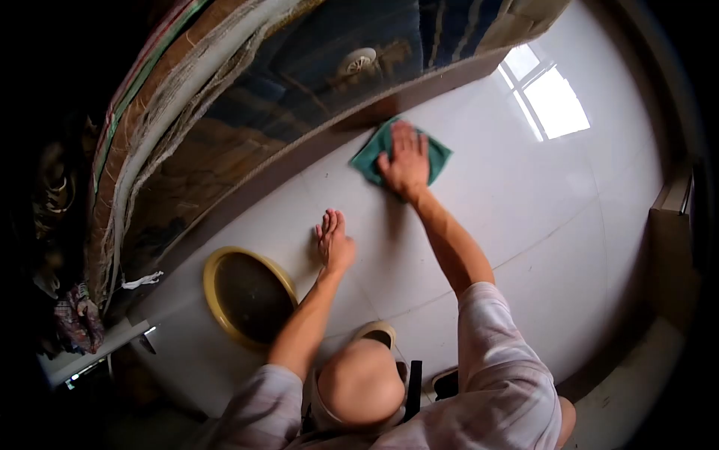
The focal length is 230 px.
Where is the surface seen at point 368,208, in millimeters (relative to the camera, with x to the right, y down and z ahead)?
(24, -21, 556)

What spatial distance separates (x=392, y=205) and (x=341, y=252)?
0.168m

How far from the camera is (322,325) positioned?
1.209 ft

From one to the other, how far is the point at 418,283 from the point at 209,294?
0.620m

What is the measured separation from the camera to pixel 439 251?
1.295 ft

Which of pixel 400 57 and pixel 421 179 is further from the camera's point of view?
pixel 421 179

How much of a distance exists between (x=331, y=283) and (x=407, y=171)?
284mm

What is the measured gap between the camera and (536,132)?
2.102m

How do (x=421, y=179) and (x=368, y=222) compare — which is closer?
(x=421, y=179)

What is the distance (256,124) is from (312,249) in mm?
441

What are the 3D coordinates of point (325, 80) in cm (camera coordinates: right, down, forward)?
(-3.0, -12.4, 18.1)

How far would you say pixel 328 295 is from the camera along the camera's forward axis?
415mm

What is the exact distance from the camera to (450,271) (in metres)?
0.363

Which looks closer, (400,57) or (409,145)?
(400,57)

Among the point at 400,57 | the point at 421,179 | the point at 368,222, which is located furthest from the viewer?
the point at 368,222

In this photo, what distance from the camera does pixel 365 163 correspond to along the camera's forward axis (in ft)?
1.763

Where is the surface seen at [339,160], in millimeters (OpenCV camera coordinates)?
(-48, -141, 558)

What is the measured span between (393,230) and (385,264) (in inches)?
3.63

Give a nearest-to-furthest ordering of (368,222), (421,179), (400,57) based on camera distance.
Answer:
(400,57) < (421,179) < (368,222)

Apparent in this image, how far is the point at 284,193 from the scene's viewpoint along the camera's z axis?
0.598 meters

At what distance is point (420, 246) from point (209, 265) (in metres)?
0.589

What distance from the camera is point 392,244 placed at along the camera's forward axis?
0.564 m

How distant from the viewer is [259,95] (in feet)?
0.511
